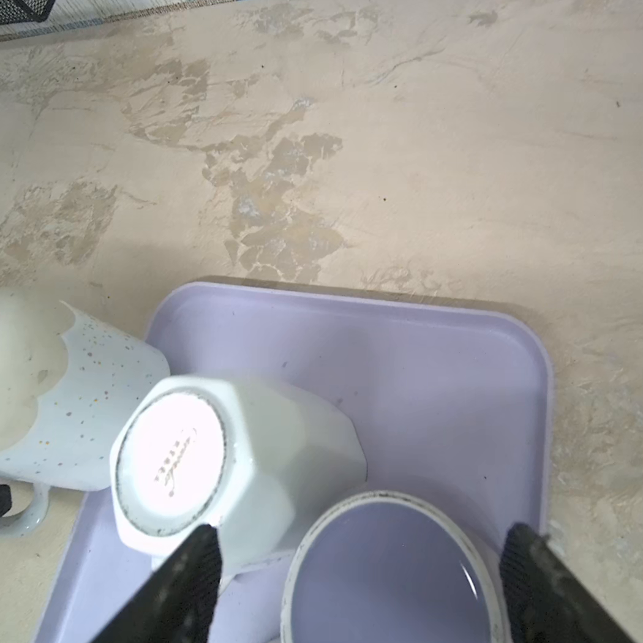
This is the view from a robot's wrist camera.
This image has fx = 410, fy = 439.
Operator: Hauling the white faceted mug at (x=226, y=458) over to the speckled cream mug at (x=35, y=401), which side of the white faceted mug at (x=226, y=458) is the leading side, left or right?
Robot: Left
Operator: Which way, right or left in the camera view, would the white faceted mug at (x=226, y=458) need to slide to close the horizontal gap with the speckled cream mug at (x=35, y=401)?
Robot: Left
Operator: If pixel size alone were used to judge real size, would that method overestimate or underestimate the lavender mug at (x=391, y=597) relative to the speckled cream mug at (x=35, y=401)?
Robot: Overestimate
